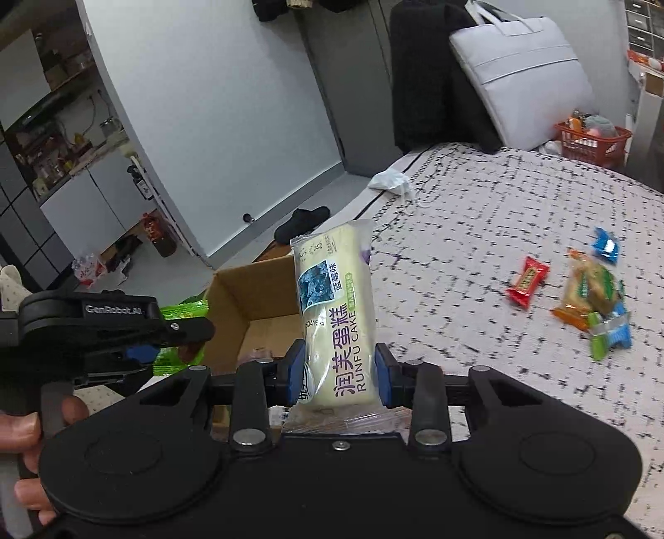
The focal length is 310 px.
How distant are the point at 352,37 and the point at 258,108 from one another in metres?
0.547

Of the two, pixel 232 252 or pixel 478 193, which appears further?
pixel 232 252

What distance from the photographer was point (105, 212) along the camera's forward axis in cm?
187.1

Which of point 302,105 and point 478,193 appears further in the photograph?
point 302,105

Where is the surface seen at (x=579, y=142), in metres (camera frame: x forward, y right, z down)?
(0.442, 0.481, -0.263)

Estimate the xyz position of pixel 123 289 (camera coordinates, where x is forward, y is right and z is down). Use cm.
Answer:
(157.3, -133.3, 10.0)

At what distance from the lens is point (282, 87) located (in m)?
1.304

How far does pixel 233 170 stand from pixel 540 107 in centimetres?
124.4

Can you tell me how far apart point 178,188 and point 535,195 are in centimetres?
128.5

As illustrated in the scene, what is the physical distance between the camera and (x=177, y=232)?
58.64 inches

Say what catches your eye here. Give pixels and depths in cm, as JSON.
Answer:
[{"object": "cream-coloured cake roll packet", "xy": [334, 319], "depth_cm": 14.7}, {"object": "red candy", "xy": [526, 281], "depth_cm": 31.7}, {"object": "box", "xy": [248, 298], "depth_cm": 40.5}, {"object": "bed", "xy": [477, 249], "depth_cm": 39.5}]

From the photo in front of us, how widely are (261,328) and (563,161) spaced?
606 mm

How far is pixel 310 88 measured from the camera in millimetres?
1408

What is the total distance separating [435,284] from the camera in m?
0.381

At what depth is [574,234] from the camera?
0.353 m

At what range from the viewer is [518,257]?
361mm

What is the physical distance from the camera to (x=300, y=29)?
120.6 cm
